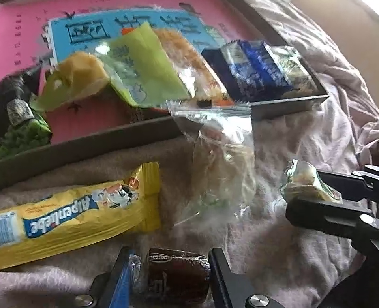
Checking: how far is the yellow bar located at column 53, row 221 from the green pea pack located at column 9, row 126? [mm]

56

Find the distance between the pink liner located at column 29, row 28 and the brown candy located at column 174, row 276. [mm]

242

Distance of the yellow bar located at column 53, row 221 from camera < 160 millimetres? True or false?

true

